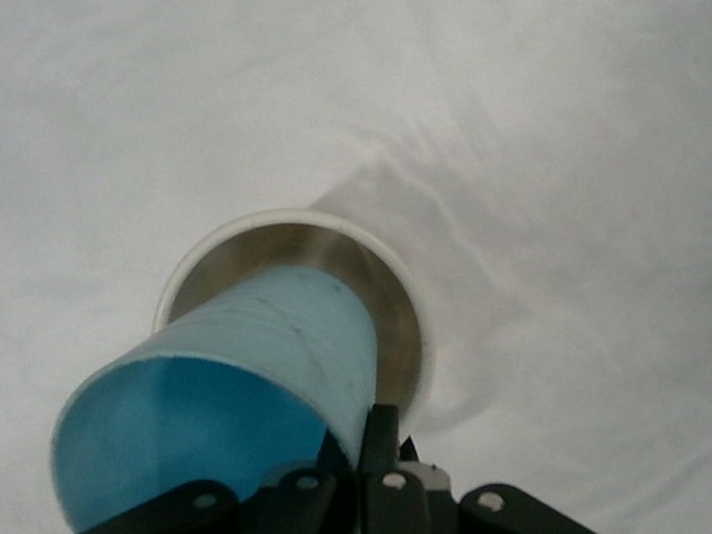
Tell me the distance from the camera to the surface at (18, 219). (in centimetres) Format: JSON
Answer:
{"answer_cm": 27.8}
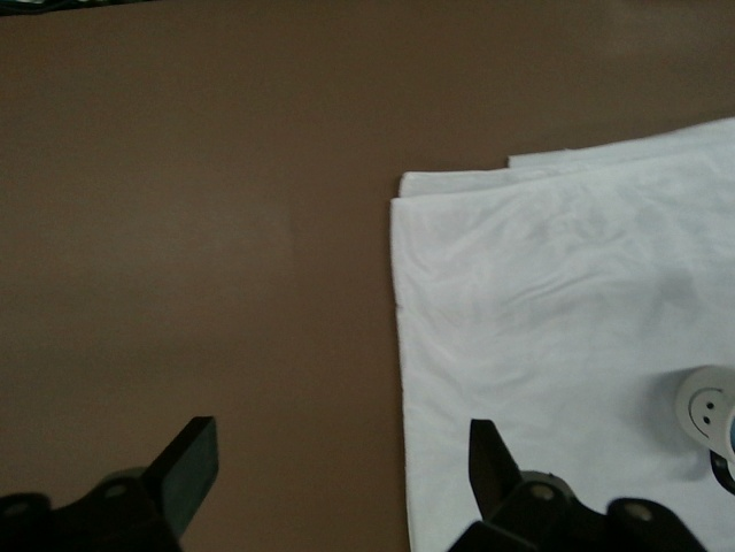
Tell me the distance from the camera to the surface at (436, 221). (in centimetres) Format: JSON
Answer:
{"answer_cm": 47.9}
